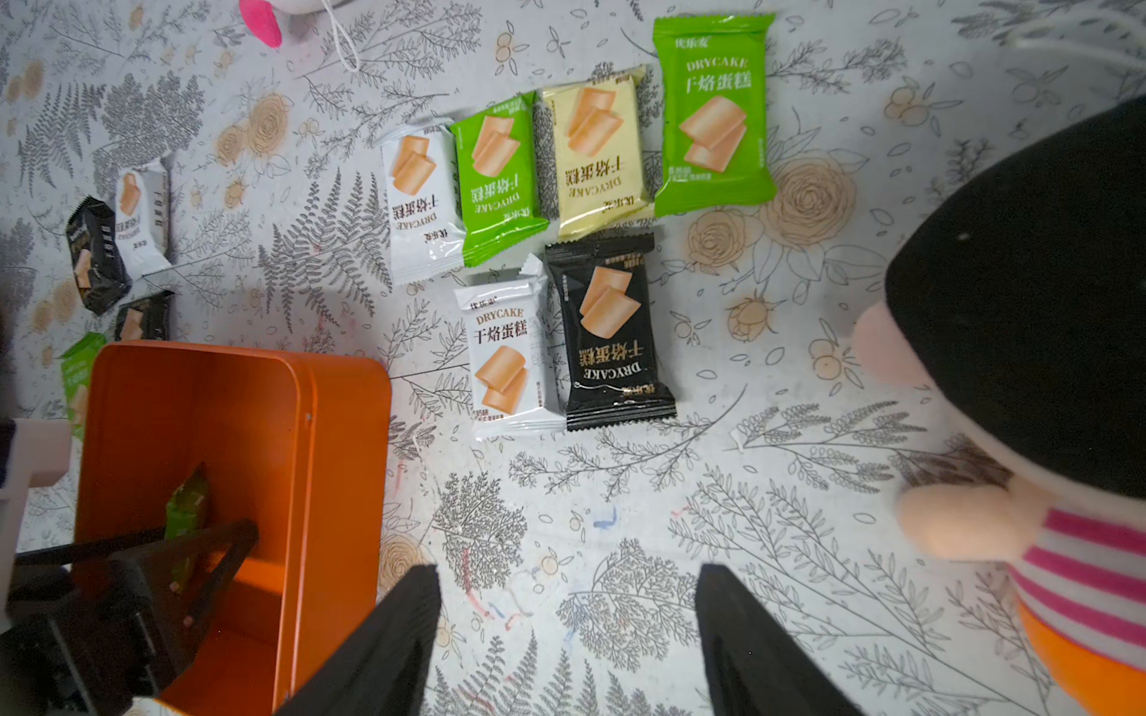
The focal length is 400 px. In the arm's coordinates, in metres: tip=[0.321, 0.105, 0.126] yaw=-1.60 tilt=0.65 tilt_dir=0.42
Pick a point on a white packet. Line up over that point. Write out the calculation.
White packet: at (511, 379)
Where the gripper would land: (638, 492)
Offset right in the image ≈ -0.063 m
Offset up in the image ≈ 0.052 m
Image right, in the arm's axes = (cos(yaw), sin(yaw)) = (cos(-1.60), sin(-1.60)) = (-0.029, -1.000)
Image up, in the arm's axes = (-sin(yaw), cos(yaw)) = (1.000, -0.029)
Move = offset right * image right + offset up * image up = -0.063 * (-0.029, -1.000) + 0.052 * (1.000, -0.029) = (0.054, 0.061) m
New position = tip + move = (0.321, 0.105) + (0.054, 0.061) = (0.375, 0.166) m
Length of the move = sqrt(0.054^2 + 0.061^2) = 0.081 m
Lined up to begin with (within 0.02 m)? 0.081 >= 0.02, so no
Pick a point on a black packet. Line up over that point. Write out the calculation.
Black packet: at (618, 391)
Where the gripper would land: (638, 492)
Offset right in the image ≈ -0.006 m
Offset up in the image ≈ 0.046 m
Image right, in the arm's axes = (cos(yaw), sin(yaw)) = (cos(-1.60), sin(-1.60)) = (-0.029, -1.000)
Image up, in the arm's axes = (-sin(yaw), cos(yaw)) = (1.000, -0.029)
Move = offset right * image right + offset up * image up = -0.006 * (-0.029, -1.000) + 0.046 * (1.000, -0.029) = (0.046, 0.005) m
New position = tip + move = (0.321, 0.105) + (0.046, 0.005) = (0.367, 0.110) m
Length of the move = sqrt(0.046^2 + 0.005^2) = 0.046 m
Lined up to begin with (within 0.02 m)? 0.046 >= 0.02, so no
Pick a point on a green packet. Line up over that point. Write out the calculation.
Green packet: at (710, 51)
Where the gripper would land: (638, 492)
Offset right in the image ≈ 0.039 m
Offset up in the image ≈ 0.189 m
Image right, in the arm's axes = (cos(yaw), sin(yaw)) = (cos(-1.60), sin(-1.60)) = (-0.029, -1.000)
Image up, in the arm's axes = (-sin(yaw), cos(yaw)) = (1.000, -0.029)
Move = offset right * image right + offset up * image up = 0.039 * (-0.029, -1.000) + 0.189 * (1.000, -0.029) = (0.188, -0.044) m
New position = tip + move = (0.321, 0.105) + (0.188, -0.044) = (0.509, 0.061) m
Length of the move = sqrt(0.188^2 + (-0.044)^2) = 0.193 m
Lined up to begin with (within 0.02 m)? 0.193 >= 0.02, so no
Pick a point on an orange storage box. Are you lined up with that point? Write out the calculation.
Orange storage box: at (288, 598)
Where the gripper would land: (638, 492)
Offset right in the image ≈ -0.168 m
Offset up in the image ≈ -0.051 m
Image right, in the arm's axes = (cos(yaw), sin(yaw)) = (cos(-1.60), sin(-1.60)) = (-0.029, -1.000)
Image up, in the arm's axes = (-sin(yaw), cos(yaw)) = (1.000, -0.029)
Move = offset right * image right + offset up * image up = -0.168 * (-0.029, -1.000) + (-0.051) * (1.000, -0.029) = (-0.046, 0.169) m
New position = tip + move = (0.321, 0.105) + (-0.046, 0.169) = (0.275, 0.274) m
Length of the move = sqrt((-0.046)^2 + 0.169^2) = 0.175 m
Lined up (within 0.02 m)? 0.175 >= 0.02, so no
